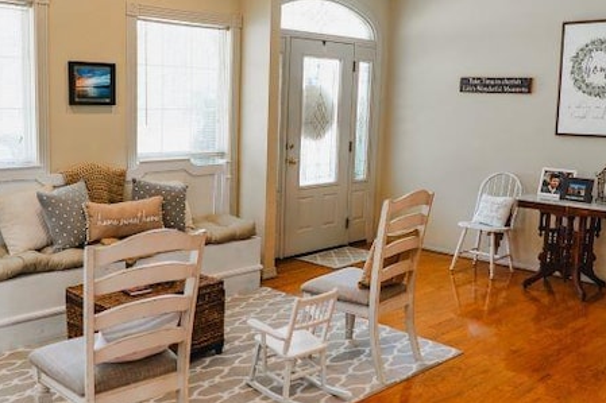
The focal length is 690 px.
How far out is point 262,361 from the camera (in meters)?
3.63

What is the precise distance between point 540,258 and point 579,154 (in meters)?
0.96

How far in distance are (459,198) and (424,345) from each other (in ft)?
8.98

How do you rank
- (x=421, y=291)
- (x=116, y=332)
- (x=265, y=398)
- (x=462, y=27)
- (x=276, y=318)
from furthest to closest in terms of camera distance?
1. (x=462, y=27)
2. (x=421, y=291)
3. (x=276, y=318)
4. (x=265, y=398)
5. (x=116, y=332)

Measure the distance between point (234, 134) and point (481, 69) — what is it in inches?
96.5

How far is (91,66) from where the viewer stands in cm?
473

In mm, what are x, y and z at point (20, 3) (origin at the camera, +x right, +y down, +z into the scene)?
(-1831, -1288, 4385)

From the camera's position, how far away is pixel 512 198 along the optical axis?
19.8ft

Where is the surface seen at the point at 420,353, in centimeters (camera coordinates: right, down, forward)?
(69, 90, 408)

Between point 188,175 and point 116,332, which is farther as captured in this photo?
point 188,175

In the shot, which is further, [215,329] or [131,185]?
[131,185]

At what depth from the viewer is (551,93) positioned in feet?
19.9

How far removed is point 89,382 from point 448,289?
3.73 m

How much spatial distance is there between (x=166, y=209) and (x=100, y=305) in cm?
141

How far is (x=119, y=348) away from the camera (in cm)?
252

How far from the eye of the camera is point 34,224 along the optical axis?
4.33 meters

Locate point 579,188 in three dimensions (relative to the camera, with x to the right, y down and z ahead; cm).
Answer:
(223, -11, 565)

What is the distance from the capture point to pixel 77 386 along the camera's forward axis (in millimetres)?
2539

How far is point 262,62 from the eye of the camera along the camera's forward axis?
18.1 ft

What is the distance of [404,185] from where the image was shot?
7.20 metres

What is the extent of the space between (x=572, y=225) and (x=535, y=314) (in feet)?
3.34

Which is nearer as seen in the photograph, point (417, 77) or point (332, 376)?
point (332, 376)

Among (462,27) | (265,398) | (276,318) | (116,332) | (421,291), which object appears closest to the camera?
(116,332)
